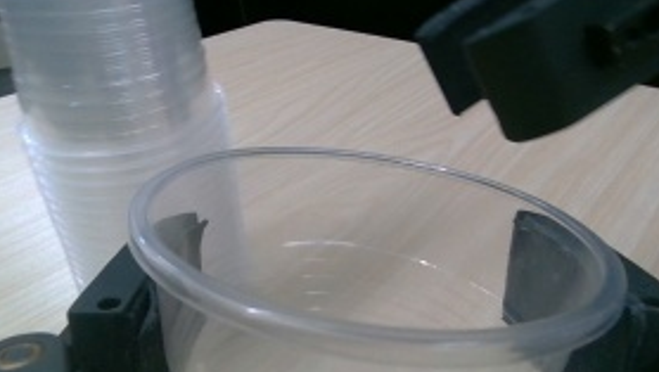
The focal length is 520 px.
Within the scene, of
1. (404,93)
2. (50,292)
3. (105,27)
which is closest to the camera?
(105,27)

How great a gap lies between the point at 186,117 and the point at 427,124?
0.822 ft

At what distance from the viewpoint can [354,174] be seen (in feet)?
0.445

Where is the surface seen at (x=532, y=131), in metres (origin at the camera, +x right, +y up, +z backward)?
(0.039, 0.010, -0.102)

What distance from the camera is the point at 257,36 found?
607 mm

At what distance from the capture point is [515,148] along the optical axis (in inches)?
13.94

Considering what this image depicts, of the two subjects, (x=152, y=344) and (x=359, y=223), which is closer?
(x=152, y=344)

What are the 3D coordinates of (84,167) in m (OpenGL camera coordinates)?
(-0.076, 0.006, -0.156)

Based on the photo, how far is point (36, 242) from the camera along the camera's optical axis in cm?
26.7

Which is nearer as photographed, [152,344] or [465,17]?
[152,344]

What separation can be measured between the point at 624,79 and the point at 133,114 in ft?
0.418

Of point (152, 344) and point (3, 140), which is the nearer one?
point (152, 344)

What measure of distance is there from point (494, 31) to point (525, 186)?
0.234 m

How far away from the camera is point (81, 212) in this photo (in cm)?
16.5

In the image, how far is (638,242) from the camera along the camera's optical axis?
26.4 centimetres

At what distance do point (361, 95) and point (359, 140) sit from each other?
8.6cm

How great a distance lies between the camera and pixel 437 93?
444 mm

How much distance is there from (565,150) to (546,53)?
0.283 m

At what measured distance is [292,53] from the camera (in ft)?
1.802

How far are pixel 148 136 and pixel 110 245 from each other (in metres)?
0.042

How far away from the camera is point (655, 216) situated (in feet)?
0.928

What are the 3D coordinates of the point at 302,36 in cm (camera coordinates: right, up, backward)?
(-3.2, 17.1, -60.3)

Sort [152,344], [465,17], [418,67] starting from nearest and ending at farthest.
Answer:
[152,344]
[465,17]
[418,67]
